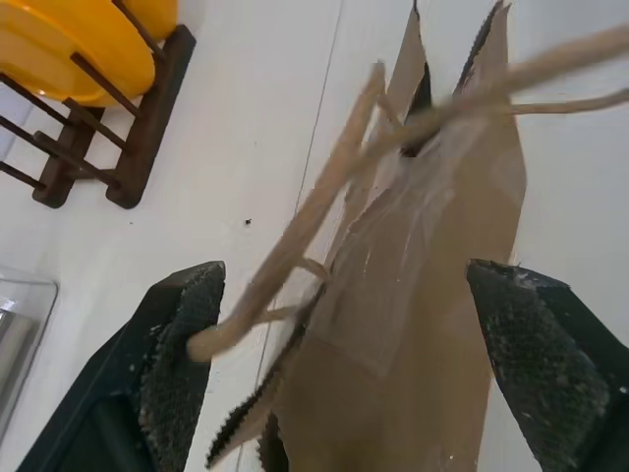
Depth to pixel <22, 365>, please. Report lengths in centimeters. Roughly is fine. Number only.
30
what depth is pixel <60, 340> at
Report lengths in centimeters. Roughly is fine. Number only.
30
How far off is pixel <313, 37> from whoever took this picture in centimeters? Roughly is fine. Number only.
33
